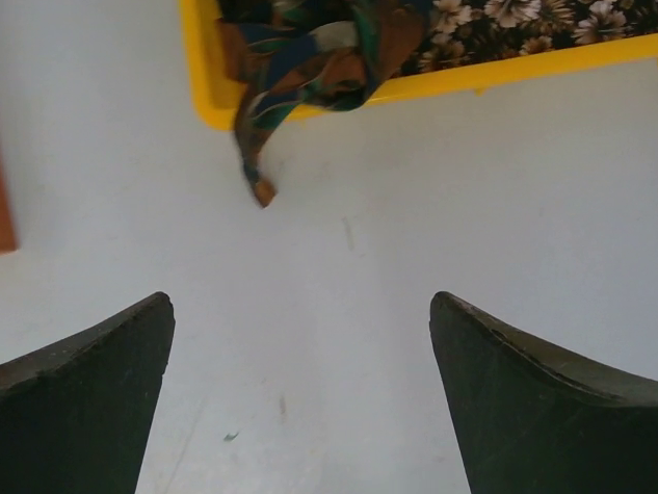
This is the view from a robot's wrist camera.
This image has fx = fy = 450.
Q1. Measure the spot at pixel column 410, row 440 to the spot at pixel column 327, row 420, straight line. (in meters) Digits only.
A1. 0.063

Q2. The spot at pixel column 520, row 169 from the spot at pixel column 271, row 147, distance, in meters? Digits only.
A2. 0.182

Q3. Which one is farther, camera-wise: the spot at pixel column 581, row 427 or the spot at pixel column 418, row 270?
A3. spot at pixel column 418, row 270

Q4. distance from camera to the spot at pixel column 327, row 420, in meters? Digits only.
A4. 0.338

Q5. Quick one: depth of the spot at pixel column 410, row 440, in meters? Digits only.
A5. 0.339

